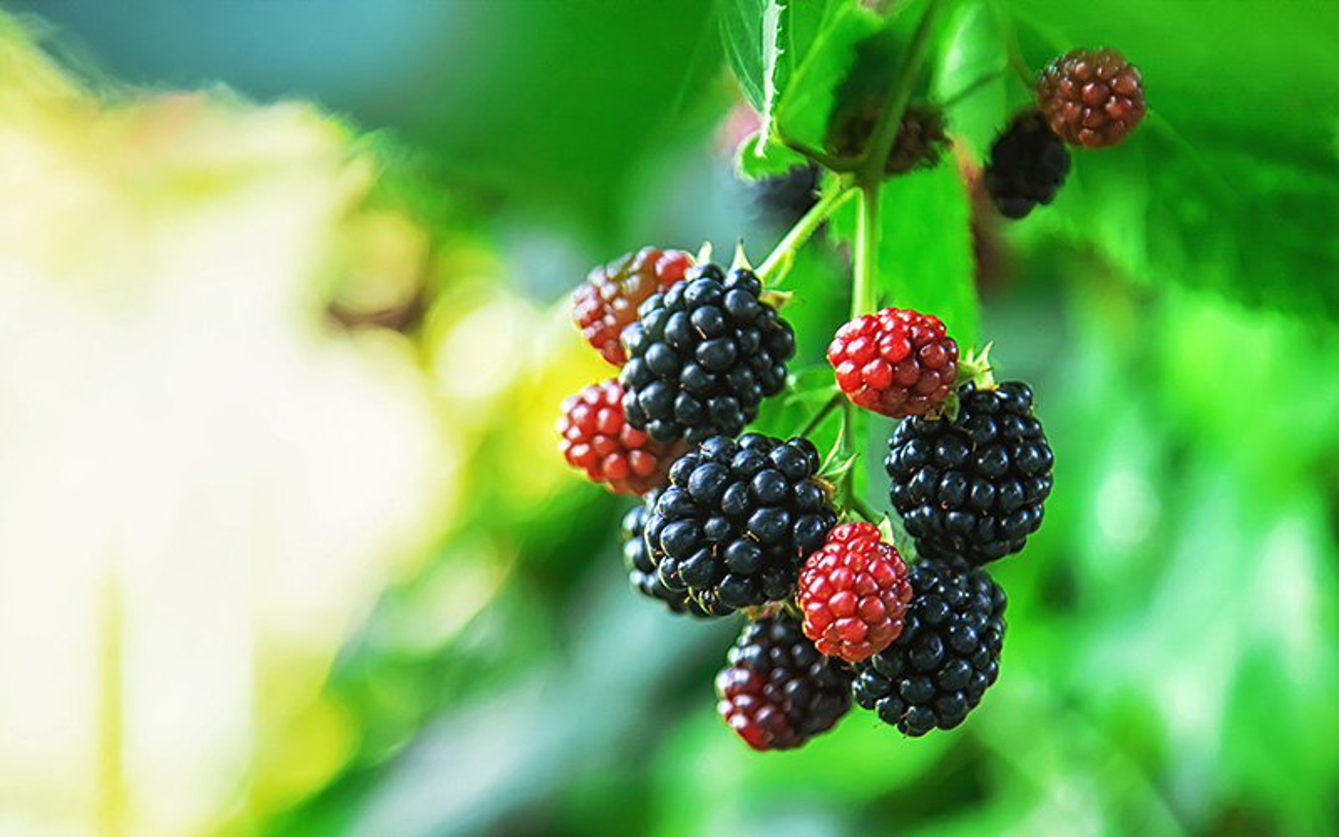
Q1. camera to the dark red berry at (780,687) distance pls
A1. 20 cm.

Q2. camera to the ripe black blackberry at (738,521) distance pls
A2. 18 cm.

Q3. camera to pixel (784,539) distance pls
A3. 18 cm.

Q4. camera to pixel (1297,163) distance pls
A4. 21 cm.

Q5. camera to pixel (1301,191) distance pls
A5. 21 cm.

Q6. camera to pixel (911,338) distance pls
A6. 18 cm.

